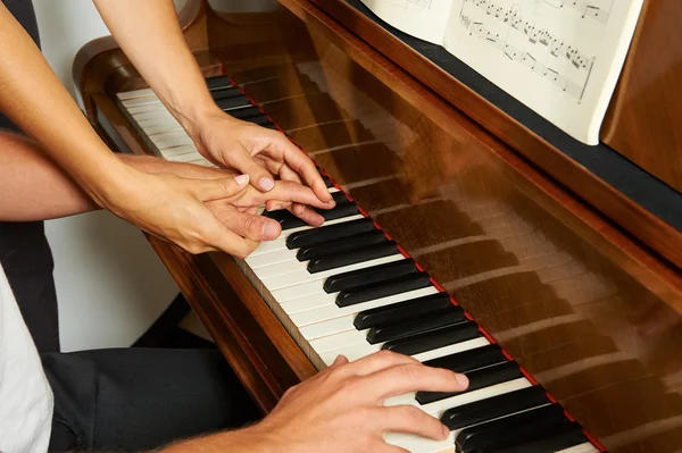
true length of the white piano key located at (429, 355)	136mm
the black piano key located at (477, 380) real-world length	84mm
